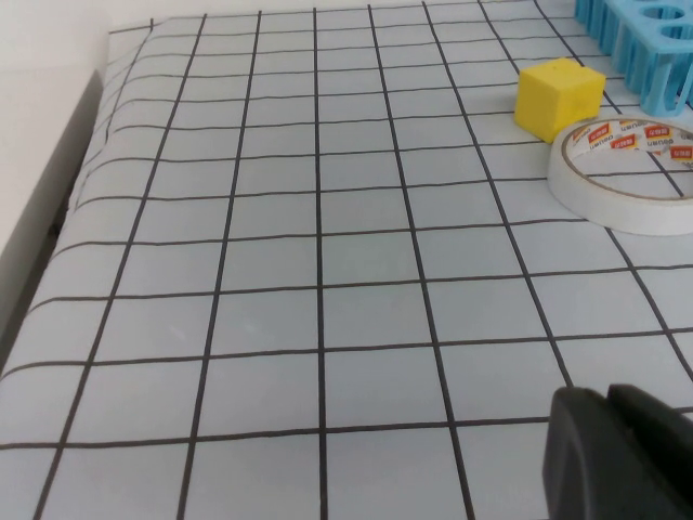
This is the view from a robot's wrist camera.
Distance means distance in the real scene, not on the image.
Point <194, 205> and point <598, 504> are 13.1 in apart.
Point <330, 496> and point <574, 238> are 7.5 in apart.
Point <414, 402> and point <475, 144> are 8.5 in apart.
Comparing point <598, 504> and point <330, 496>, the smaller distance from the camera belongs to point <598, 504>.
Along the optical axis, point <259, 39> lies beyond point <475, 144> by 6.2 in.
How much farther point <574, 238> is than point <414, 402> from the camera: 3.0 in.
